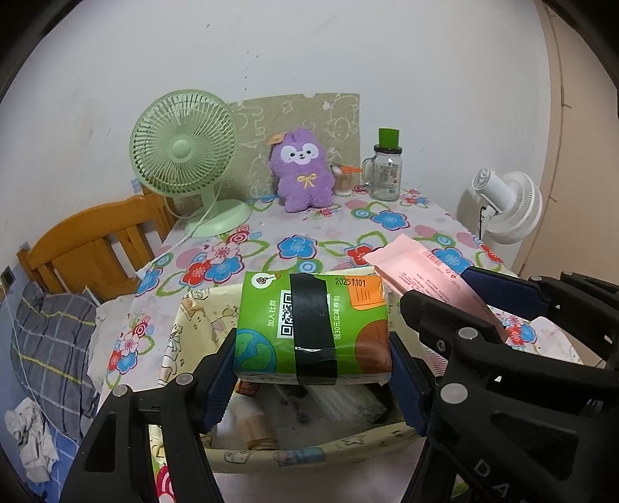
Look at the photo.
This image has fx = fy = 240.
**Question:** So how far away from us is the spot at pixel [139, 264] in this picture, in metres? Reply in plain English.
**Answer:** The spot at pixel [139, 264] sits 0.648 m from the camera.

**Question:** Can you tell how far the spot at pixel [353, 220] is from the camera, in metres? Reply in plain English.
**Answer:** Seen from the camera, the spot at pixel [353, 220] lies at a depth of 0.501 m.

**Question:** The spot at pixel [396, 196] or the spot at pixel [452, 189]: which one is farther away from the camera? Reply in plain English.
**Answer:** Of the pair the spot at pixel [396, 196] and the spot at pixel [452, 189], the one farther out is the spot at pixel [452, 189].

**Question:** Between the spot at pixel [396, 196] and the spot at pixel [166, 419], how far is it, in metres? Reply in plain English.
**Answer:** Measured point to point, the spot at pixel [166, 419] and the spot at pixel [396, 196] are 0.624 m apart.

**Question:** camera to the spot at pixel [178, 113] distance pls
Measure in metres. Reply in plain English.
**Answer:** The distance between the lens and the spot at pixel [178, 113] is 0.298 m.

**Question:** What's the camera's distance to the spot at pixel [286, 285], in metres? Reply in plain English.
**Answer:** The distance between the lens and the spot at pixel [286, 285] is 0.115 m.

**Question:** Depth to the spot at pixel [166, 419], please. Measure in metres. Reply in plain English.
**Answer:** The estimated depth of the spot at pixel [166, 419] from the camera is 0.052 m.

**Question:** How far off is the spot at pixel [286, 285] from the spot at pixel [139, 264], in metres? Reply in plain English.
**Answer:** In the real scene, the spot at pixel [139, 264] and the spot at pixel [286, 285] are separated by 0.779 m, point to point.

